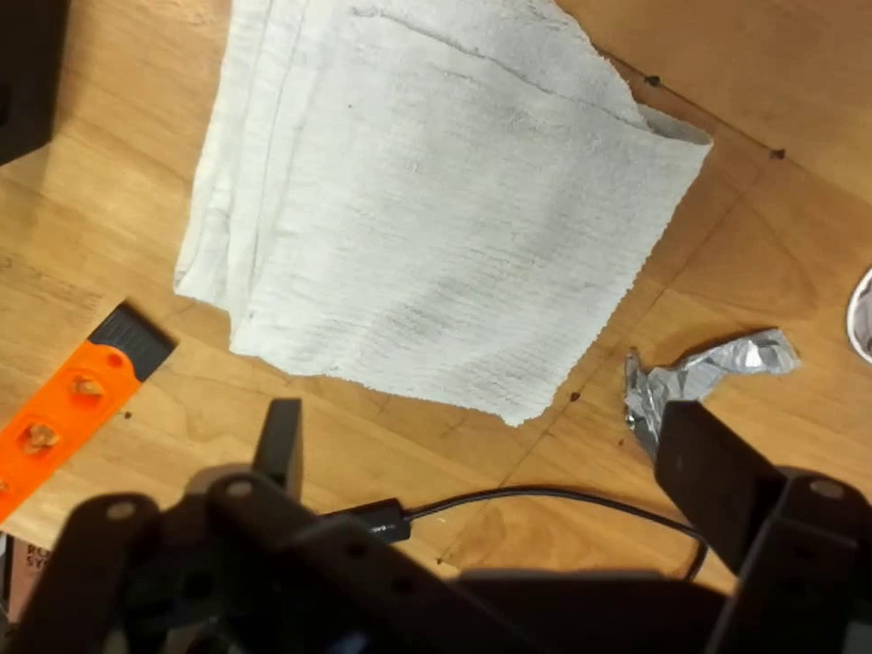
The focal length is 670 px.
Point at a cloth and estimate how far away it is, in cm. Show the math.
Location: (440, 184)
Endpoints: (205, 139), (655, 242)
Span in the image = √((655 − 205)² + (242 − 139)²) = 462 px
Actual span ≈ 22.6 cm
Distance = focal length × actual span / span in the image = 670 × 22.6 / 462 = 32.8 cm
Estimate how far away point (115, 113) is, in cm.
32.9
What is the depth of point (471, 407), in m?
0.374
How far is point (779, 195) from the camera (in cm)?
30.9
